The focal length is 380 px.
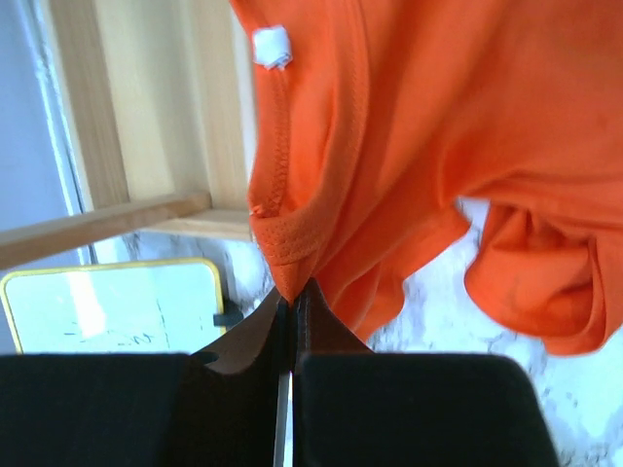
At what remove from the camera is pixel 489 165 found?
0.725 ft

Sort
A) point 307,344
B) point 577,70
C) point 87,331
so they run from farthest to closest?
point 87,331
point 577,70
point 307,344

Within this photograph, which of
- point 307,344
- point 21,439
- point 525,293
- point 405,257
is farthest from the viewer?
point 405,257

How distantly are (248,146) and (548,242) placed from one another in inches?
8.67

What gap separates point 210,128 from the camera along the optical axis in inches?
14.45

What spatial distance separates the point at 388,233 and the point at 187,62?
27.3cm

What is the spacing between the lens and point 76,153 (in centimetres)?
39.5

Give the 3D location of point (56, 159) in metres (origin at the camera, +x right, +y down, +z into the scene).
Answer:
(-0.347, -0.107, 0.508)

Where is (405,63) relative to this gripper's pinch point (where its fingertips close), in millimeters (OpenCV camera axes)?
(47, -96, 18)

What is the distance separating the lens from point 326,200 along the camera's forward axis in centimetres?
12.9

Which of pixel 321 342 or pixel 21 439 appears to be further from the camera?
pixel 321 342

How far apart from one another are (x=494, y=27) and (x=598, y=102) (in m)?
0.071

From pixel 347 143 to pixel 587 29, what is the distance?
0.154 meters

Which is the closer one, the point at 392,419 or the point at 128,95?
the point at 392,419

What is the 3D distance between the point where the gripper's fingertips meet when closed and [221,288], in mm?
267

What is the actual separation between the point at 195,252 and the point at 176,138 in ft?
0.410

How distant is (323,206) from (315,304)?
0.034 m

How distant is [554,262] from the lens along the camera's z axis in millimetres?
230

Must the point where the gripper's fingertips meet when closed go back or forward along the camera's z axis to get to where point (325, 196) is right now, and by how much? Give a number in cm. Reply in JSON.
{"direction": "back", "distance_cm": 2.0}

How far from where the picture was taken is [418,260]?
0.277 meters

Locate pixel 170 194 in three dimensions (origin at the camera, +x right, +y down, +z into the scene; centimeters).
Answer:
(-15.3, -4.7, 40.3)

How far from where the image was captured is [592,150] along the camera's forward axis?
19.9 centimetres

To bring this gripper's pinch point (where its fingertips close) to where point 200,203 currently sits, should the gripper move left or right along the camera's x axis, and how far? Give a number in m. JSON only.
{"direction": "left", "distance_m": 0.106}

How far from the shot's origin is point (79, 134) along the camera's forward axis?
387 millimetres

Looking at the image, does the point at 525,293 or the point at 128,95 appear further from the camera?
the point at 128,95

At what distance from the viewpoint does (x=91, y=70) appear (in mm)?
392

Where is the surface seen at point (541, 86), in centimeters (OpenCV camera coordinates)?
(12.0, -8.1, 20.1)
